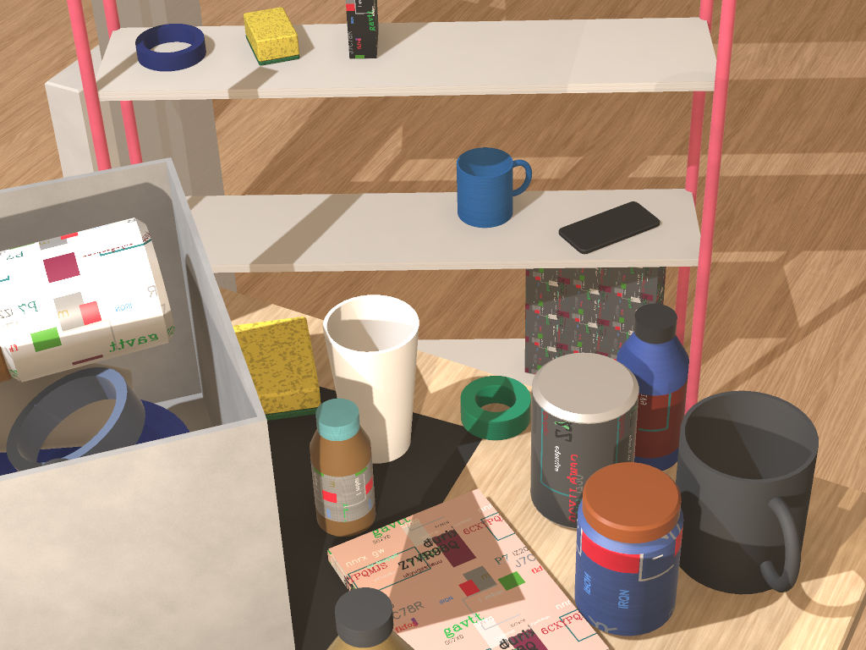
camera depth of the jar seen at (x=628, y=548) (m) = 1.02
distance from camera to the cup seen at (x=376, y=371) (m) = 1.15
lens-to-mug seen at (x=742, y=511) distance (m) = 1.05
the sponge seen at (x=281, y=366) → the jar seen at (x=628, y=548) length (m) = 0.36
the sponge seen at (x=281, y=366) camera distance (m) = 1.27
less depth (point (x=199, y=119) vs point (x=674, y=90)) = point (x=674, y=90)
